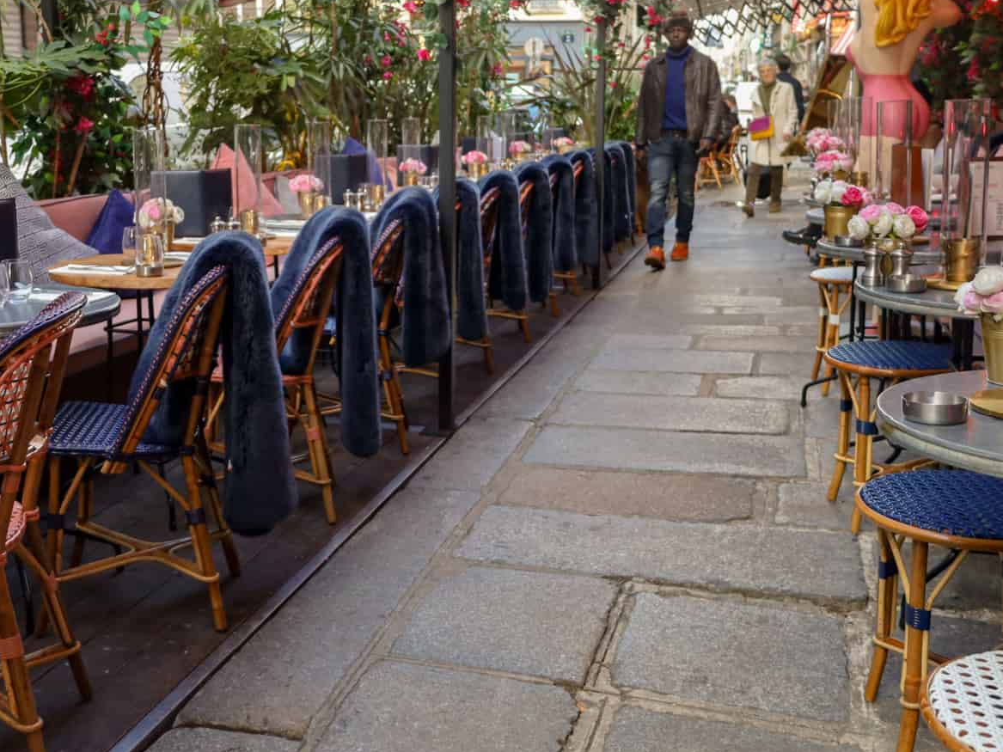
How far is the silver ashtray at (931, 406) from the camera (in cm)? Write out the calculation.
Edges: (902, 407), (968, 409)
True size ≈ 9.9 cm
Apparent size = √((968 - 902)² + (409 - 407)²) = 66 px
Focal length ≈ 1170 px
Depth = focal length × true size / apparent size = 1170 × 9.9 / 66 = 175.5 cm
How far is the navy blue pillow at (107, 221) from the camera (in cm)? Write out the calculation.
Edges: (128, 195), (99, 253)
True size ≈ 27.6 cm
Apparent size = √((128 - 99)² + (253 - 195)²) = 65 px
Depth = focal length × true size / apparent size = 1170 × 27.6 / 65 = 496.8 cm
